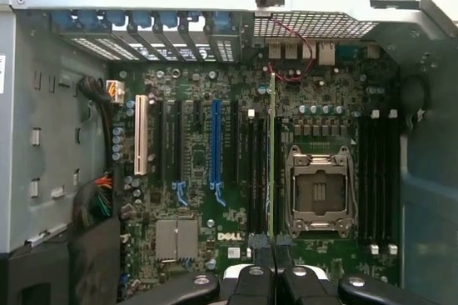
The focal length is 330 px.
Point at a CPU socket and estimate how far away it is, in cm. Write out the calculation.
Pixel: (320, 202)
Edge pixels: (320, 230), (321, 155)
Size in pixels = sqrt((321 - 320)**2 + (230 - 155)**2) = 75 px
Physical size ~ 8.3 cm
Distance from the camera = focal length * physical size / size in pixels = 330 * 8.3 / 75 = 36.5 cm
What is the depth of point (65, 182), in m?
0.284
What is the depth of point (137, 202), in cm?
36.2
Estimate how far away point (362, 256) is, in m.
0.366
